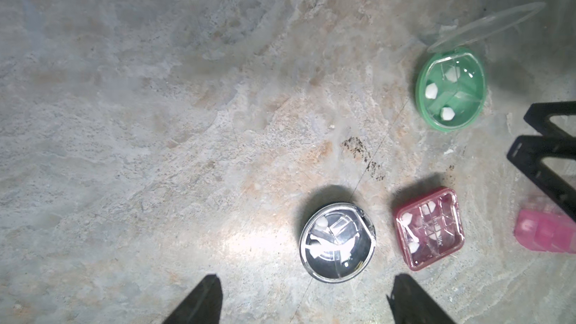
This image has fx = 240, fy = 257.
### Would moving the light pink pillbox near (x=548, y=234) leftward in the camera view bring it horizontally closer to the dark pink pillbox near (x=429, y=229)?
yes

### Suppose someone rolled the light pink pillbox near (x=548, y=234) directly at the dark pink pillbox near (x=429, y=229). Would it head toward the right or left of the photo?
left

